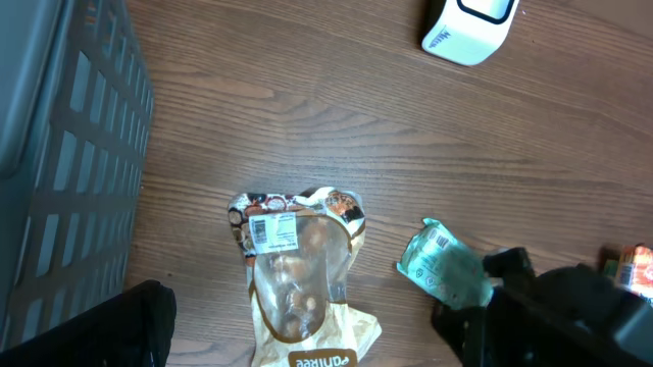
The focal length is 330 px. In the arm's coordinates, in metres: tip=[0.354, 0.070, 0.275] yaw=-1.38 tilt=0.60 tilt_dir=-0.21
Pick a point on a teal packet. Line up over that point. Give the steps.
Teal packet: pixel (441, 267)
Going straight down, the gripper lands at: (262, 239)
Offset right in the picture ≈ 0.211 m
Offset up in the picture ≈ -0.037 m
Picture right, in the arm's axes = (cos(yaw), sin(yaw)) = (cos(-1.38), sin(-1.38)) = (0.190, -0.982)
Picture up, in the arm's axes = (-sin(yaw), cos(yaw)) = (0.982, 0.190)
Move = offset right × picture right + offset up × picture up = 0.211 × (0.190, -0.982) + (-0.037) × (0.982, 0.190) = (0.004, -0.214) m
Goal = tip + move = (0.354, 0.070) + (0.004, -0.214) = (0.358, -0.144) m
Distance to move = √(0.004² + (-0.214)²) = 0.214 m
Already lined up (within 0.02 m)? 0.214 ≥ 0.02, so no
